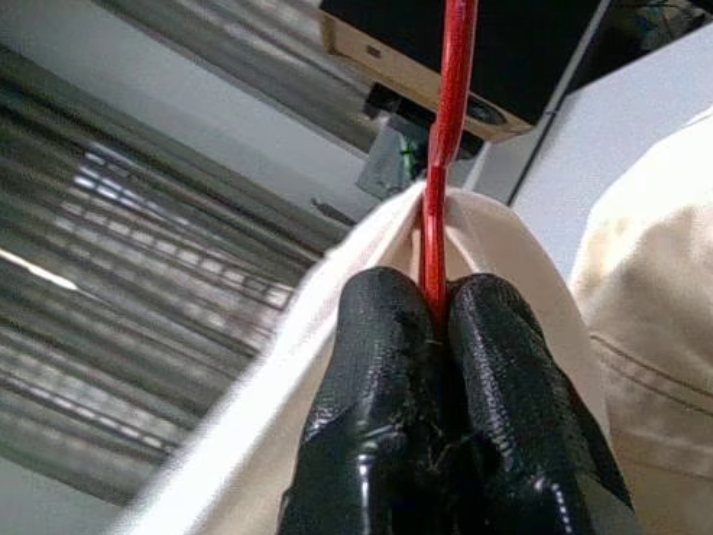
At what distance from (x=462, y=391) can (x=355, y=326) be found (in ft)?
0.052

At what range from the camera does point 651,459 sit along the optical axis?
0.574 feet

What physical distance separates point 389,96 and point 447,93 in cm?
98.1

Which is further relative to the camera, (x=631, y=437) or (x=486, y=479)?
(x=631, y=437)

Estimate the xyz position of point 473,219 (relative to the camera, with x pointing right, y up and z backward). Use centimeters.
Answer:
(2.4, 1.0, -11.8)

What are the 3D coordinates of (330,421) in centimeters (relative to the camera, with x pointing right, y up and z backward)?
(-0.3, -1.7, -6.3)

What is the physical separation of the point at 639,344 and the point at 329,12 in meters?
0.712

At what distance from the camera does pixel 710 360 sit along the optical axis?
0.164 metres

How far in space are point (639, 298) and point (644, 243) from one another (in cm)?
1.8

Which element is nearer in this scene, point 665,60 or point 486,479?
point 486,479

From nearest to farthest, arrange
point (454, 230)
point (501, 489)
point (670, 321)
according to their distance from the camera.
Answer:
point (501, 489) → point (454, 230) → point (670, 321)

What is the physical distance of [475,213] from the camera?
0.392 ft

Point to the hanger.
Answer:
(447, 103)

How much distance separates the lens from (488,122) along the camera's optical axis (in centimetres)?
88.0

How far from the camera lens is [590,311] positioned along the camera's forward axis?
191 millimetres

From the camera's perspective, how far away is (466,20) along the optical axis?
0.083 meters

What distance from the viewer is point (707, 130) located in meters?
0.278

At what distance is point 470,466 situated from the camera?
0.061m
